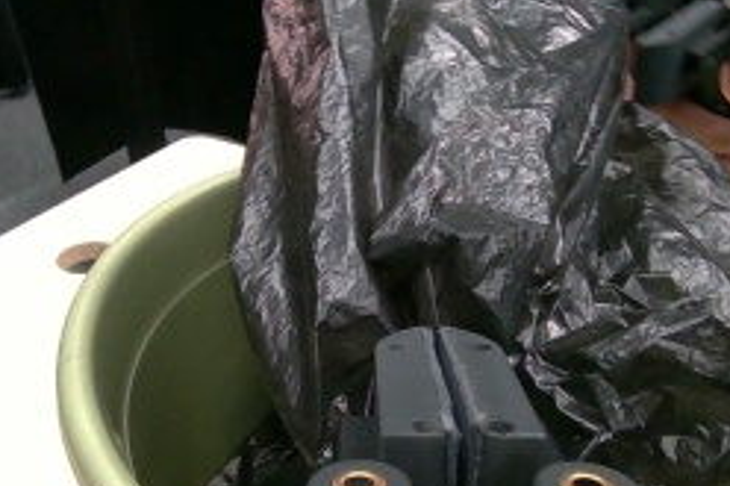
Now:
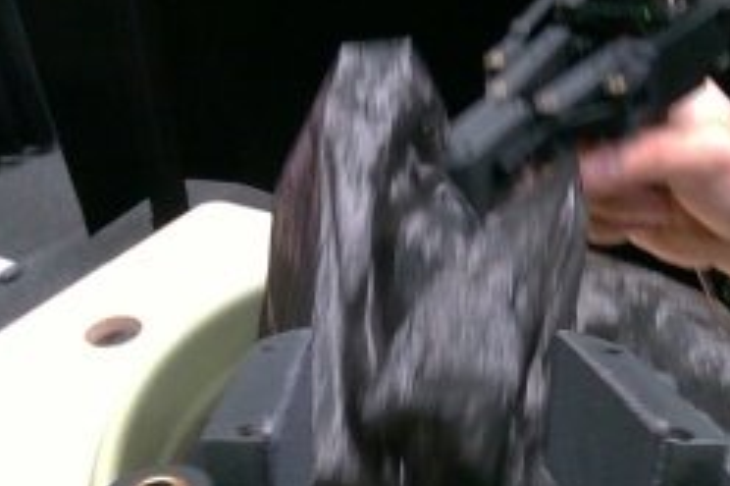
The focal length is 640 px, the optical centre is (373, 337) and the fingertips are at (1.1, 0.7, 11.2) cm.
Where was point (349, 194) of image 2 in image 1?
[350, 22]
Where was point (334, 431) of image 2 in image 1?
[348, 258]
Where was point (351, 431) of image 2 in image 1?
[366, 261]
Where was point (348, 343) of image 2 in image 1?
[351, 176]
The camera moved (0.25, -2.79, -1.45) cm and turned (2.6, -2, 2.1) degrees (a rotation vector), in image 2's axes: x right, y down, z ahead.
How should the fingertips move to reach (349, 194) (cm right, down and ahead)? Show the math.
In image 1: (350, 22)
Lens distortion: small
With the camera's turn undone = (350, 22) rotated by (-2.6, 2, -2.1) degrees = (362, 58)
Disparity in y = 58 − 194 = -136 px
Pixels from centre = 58 − 337 = -279 px
Depth = (focal length × move down − pixels from centre × move ahead) / disparity = (640 × (-2.79) − (-279) × (-1.45)) / (-136) = (-1785.6 − 404.55) / (-136) = -2190.15 / (-136) = 16.1 cm
Right of the camera = (x − centre x) × depth / focal length = (349 − 373) × 16.1 / 640 = -0.6 cm
Down from the camera = (y − centre y) × depth / focal length = (194 − 337) × 16.1 / 640 = -3.6 cm
From the fingertips = (right, down, depth) − fingertips = (-0.6, -3.6, 16.1) − (1.1, 0.7, 11.2) = (-1.7, -4.3, 4.9) cm
Is that point where the fingertips would close? no
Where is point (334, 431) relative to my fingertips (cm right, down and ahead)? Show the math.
In image 1: (348, 258)
Lens distortion: small
With the camera's turn undone = (348, 258) rotated by (-2.6, 2, -2.1) degrees = (368, 288)
Disparity in y = 288 − 431 = -143 px
Pixels from centre = 288 − 337 = -49 px
Depth = (focal length × move down − pixels from centre × move ahead) / disparity = (640 × (-2.79) − (-49) × (-1.45)) / (-143) = (-1785.6 − 71.05) / (-143) = -1856.65 / (-143) = 13.0 cm
Right of the camera = (x − centre x) × depth / focal length = (334 − 373) × 13.0 / 640 = -0.8 cm
Down from the camera = (y − centre y) × depth / focal length = (431 − 337) × 13.0 / 640 = 1.9 cm
From the fingertips = (right, down, depth) − fingertips = (-0.8, 1.9, 13.0) − (1.1, 0.7, 11.2) = (-1.9, 1.2, 1.8) cm
Is that point where the fingertips would close? maybe
